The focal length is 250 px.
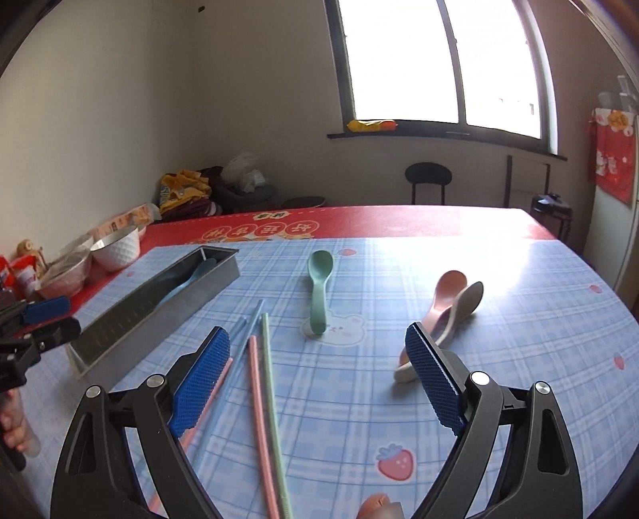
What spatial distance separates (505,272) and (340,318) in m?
0.256

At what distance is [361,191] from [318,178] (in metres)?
0.240

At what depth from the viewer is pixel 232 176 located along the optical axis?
1.129 meters

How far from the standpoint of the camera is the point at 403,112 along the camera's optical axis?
1140 millimetres

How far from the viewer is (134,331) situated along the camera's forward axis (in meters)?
0.206

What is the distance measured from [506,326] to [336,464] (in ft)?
0.707

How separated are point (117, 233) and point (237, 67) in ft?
3.846

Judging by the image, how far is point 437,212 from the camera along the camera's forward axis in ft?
1.707

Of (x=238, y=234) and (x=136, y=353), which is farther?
(x=238, y=234)

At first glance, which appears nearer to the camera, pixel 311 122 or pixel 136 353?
pixel 136 353

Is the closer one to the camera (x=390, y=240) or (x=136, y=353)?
(x=136, y=353)

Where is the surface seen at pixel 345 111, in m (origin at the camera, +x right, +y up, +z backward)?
(0.160, 0.812, -1.112)

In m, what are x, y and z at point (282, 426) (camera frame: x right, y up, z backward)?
(-0.024, -0.121, -0.156)

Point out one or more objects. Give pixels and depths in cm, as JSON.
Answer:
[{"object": "white spoon", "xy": [465, 303], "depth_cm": 21.7}, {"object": "pink spoon", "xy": [445, 298], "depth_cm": 24.4}, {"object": "green spoon", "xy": [319, 288], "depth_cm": 28.0}, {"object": "steel utensil tray", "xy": [132, 315], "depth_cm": 27.5}]

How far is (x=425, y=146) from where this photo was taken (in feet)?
3.569

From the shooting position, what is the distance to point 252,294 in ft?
1.044

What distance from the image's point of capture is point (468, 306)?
22.1 cm

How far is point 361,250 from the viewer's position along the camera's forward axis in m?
0.394
